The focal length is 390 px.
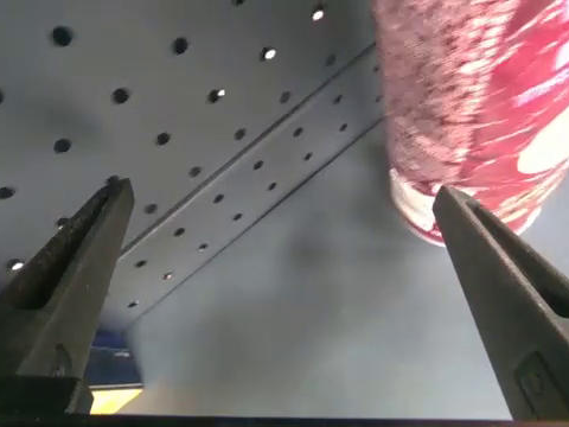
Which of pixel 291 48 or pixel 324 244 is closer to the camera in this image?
pixel 291 48

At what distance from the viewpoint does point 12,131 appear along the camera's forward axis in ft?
0.334

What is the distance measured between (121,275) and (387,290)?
0.409ft

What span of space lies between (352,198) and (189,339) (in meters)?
0.113

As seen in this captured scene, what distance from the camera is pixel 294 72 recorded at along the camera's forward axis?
0.500 ft

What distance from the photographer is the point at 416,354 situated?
17.5 centimetres

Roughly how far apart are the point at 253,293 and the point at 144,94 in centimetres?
11.6

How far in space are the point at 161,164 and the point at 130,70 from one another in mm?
40

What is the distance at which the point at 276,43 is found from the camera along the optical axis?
5.40 inches

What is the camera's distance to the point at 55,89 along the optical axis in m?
0.102

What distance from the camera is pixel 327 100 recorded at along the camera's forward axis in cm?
17.6

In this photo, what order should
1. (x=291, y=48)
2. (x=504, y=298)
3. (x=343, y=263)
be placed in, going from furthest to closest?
(x=343, y=263) → (x=291, y=48) → (x=504, y=298)

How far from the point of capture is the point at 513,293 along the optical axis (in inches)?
3.63

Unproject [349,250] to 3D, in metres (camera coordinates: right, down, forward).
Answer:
(0.032, 0.019, 0.197)

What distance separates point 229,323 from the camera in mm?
196

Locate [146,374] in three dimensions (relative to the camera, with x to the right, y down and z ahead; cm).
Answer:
(-7.2, 8.4, 19.4)

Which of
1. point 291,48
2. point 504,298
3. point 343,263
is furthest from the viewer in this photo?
point 343,263

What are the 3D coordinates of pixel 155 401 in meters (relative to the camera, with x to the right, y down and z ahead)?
(-0.065, 0.095, 0.188)

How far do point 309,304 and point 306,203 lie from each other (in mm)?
54

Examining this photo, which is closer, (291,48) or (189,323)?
(291,48)

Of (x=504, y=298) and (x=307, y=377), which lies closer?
(x=504, y=298)

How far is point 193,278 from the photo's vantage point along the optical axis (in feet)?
0.685

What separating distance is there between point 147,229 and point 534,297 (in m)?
0.137
